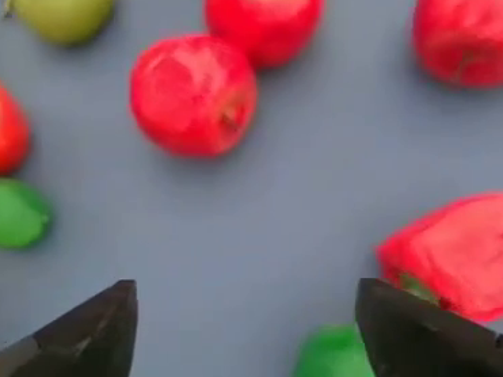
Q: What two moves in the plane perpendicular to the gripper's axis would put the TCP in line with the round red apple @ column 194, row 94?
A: Aligning the claw with the round red apple @ column 194, row 94 in gripper coordinates takes 16 mm left and 35 mm up.
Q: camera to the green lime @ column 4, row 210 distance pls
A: The green lime @ column 4, row 210 sits 298 mm from the camera.
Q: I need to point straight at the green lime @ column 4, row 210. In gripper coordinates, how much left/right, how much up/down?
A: To center the green lime @ column 4, row 210 on the tool axis, the gripper moves 147 mm left and 42 mm down.
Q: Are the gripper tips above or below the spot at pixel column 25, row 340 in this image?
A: In the image, the gripper tips are above the spot at pixel column 25, row 340.
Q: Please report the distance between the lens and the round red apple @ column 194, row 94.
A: The round red apple @ column 194, row 94 is at a depth of 258 mm.
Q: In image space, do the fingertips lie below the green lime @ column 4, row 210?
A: Yes.
